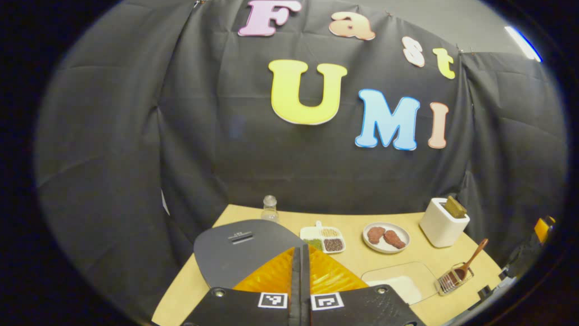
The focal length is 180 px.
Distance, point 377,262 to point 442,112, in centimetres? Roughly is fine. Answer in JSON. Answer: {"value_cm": 93}
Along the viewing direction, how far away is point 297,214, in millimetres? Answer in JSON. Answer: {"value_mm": 820}
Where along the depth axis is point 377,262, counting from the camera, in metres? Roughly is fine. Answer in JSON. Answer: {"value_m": 0.50}
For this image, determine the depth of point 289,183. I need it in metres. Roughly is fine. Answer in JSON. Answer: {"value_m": 0.82}
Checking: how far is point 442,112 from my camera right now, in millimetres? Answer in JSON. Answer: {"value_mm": 689}
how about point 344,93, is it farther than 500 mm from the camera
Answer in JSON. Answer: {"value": true}
